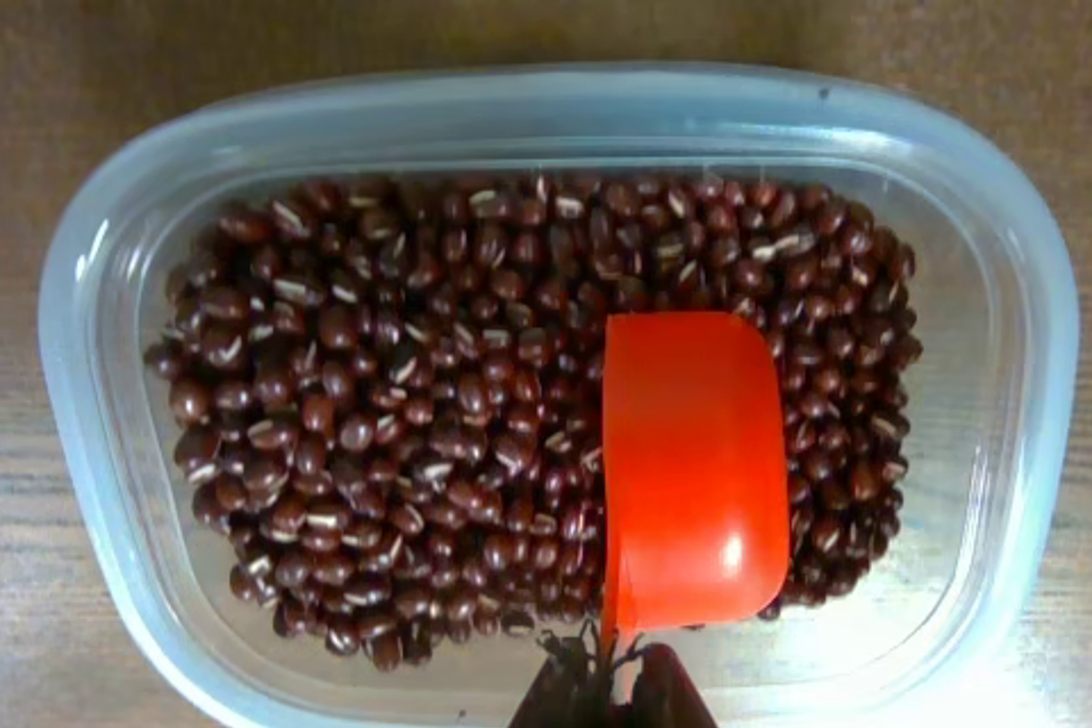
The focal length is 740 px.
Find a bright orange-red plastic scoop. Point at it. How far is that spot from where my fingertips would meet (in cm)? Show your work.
Where the fingertips would meet: pixel (624, 678), depth ≈ 9.5 cm
Bright orange-red plastic scoop: pixel (690, 383), depth ≈ 11.9 cm
Ahead = object depth - fingertip depth = 11.9 - 9.5 = 2.4 cm
Right of the fingertips ≈ 1.1 cm
Down from the fingertips ≈ -3.9 cm
Total distance = sqrt(ahead^2 + right^2 + down^2) = sqrt(2.4^2 + 1.1^2 + (-3.9)^2) = 4.7 cm
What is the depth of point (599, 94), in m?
0.105
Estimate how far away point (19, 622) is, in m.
0.218
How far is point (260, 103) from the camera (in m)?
0.106
